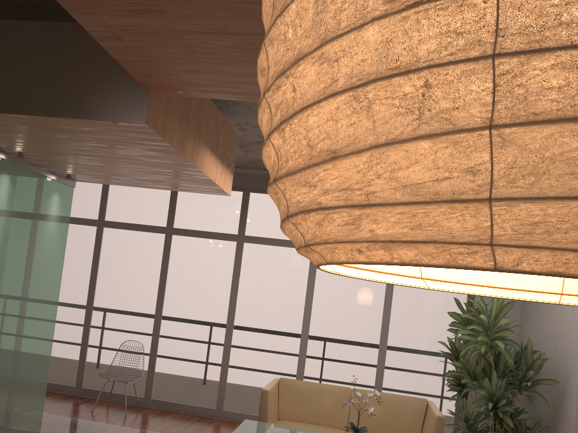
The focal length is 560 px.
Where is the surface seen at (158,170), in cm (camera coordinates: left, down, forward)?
(105, -37, 454)

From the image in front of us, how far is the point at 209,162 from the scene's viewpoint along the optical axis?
4583 millimetres

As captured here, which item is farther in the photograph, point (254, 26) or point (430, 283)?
point (254, 26)

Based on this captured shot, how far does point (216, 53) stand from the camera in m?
2.62

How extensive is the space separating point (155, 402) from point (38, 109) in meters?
5.14

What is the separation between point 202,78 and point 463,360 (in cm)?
416

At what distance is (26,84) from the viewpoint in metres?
3.39

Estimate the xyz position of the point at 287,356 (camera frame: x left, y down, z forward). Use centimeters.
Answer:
(2, 185, 727)

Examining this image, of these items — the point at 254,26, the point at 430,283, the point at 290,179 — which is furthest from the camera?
the point at 254,26

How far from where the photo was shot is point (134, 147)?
385cm

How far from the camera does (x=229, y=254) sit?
7584 millimetres

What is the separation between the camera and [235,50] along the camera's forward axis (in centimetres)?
256

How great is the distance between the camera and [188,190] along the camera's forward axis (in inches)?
210

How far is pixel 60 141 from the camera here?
3.94 meters

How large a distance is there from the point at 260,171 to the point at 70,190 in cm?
286

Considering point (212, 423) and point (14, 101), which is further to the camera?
point (212, 423)

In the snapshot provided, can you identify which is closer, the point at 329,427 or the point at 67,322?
the point at 329,427

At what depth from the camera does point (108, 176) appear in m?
5.10

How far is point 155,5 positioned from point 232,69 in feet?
1.97

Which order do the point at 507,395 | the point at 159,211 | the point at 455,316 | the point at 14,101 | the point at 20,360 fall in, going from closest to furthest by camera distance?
the point at 14,101 < the point at 20,360 < the point at 507,395 < the point at 455,316 < the point at 159,211

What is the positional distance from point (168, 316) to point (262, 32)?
5816mm

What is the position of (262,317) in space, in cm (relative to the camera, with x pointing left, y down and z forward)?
(35, 134, 739)

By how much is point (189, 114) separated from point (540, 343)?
4552 millimetres
